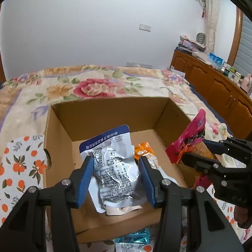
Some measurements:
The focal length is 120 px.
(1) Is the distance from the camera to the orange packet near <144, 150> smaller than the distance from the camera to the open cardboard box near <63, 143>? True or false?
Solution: False
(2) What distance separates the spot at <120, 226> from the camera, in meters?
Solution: Approximately 0.149 m
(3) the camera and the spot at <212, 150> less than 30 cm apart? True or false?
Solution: True
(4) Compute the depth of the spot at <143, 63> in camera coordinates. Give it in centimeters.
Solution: Approximately 163.1 cm
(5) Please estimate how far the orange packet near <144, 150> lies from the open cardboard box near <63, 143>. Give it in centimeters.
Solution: Approximately 20.0 cm
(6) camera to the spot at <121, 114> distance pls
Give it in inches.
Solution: Approximately 11.8 in
